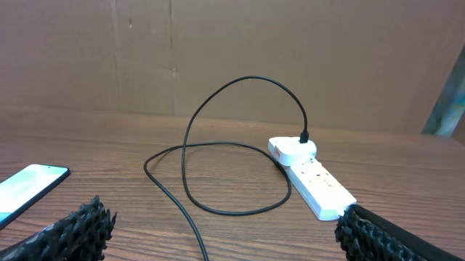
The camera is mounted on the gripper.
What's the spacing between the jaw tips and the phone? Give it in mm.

401 millimeters.

